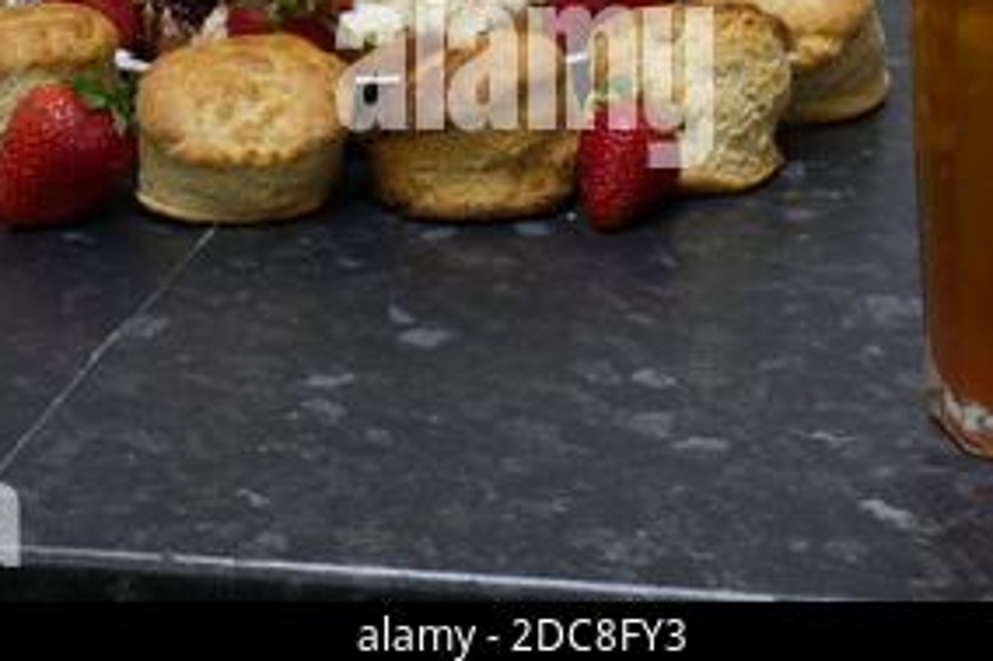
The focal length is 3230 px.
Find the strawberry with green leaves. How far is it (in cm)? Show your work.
Position in the image: (64, 152)
Endpoints: (1, 222), (124, 82)
Apparent size = √((124 - 1)² + (222 - 82)²) = 186 px
Physical size ≈ 5.1 cm
Distance from the camera = focal length · physical size / apparent size = 3230 · 5.1 / 186 = 88.6 cm
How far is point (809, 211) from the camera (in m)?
0.892
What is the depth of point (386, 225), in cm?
89.1
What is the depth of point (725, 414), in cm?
76.5
